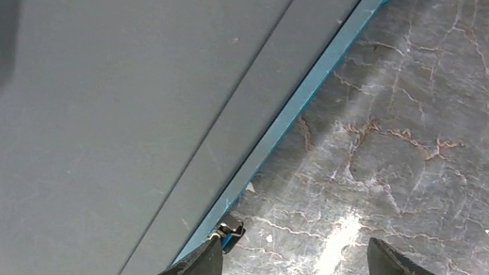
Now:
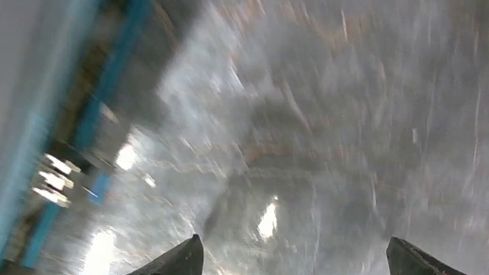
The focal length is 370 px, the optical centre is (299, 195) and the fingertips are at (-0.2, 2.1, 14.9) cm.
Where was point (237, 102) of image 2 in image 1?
[347, 190]
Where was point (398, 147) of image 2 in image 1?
[472, 240]
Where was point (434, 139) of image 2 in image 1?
out of view
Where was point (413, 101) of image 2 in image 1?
[488, 206]
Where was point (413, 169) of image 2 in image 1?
[483, 259]
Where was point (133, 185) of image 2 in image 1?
[257, 241]
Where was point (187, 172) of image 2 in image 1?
[299, 234]
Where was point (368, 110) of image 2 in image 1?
[450, 208]
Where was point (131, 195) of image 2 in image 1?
[254, 248]
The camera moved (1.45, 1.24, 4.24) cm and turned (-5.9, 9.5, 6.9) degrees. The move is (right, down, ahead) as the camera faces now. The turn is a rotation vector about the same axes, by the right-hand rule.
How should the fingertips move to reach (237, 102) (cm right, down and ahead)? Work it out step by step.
In image 1: (347, 190)
Lens distortion: small
With the camera's turn undone = (347, 190) rotated by (5.9, -9.5, -6.9) degrees = (282, 150)
Parallax in y = 150 - 102 = 48 px
Pixels from centre = 150 - 195 = -45 px
Depth = (focal length · move down - pixels from centre · move ahead) / parallax = (370 · 1.24 - (-45) · 4.24) / 48 = (458.8 - (-190.8)) / 48 = 649.6 / 48 = 13.5 cm
Right of the camera = (x - centre x) · depth / focal length = (237 - 299) · 13.5 / 370 = -2.3 cm
Down from the camera = (y - centre y) · depth / focal length = (102 - 195) · 13.5 / 370 = -3.4 cm
From the fingertips = (right, down, depth) - fingertips = (-2.3, -3.4, 13.5) - (-0.2, 2.1, 14.9) = (-2.1, -5.5, -1.4) cm
Is that point where the fingertips would close? no
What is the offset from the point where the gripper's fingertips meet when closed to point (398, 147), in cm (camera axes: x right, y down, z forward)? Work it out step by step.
In image 1: (472, 240)
Lens distortion: small
With the camera's turn undone = (472, 240) rotated by (5.9, -9.5, -6.9) degrees = (403, 184)
Parallax in y = 184 - 147 = 37 px
Pixels from centre = 184 - 195 = -11 px
Depth = (focal length · move down - pixels from centre · move ahead) / parallax = (370 · 1.24 - (-11) · 4.24) / 37 = (458.8 - (-46.64)) / 37 = 505.44 / 37 = 13.7 cm
Right of the camera = (x - centre x) · depth / focal length = (398 - 299) · 13.7 / 370 = 3.7 cm
Down from the camera = (y - centre y) · depth / focal length = (147 - 195) · 13.7 / 370 = -1.8 cm
From the fingertips = (right, down, depth) - fingertips = (3.7, -1.8, 13.7) - (-0.2, 2.1, 14.9) = (3.9, -3.9, -1.2) cm
Is that point where the fingertips would close? no
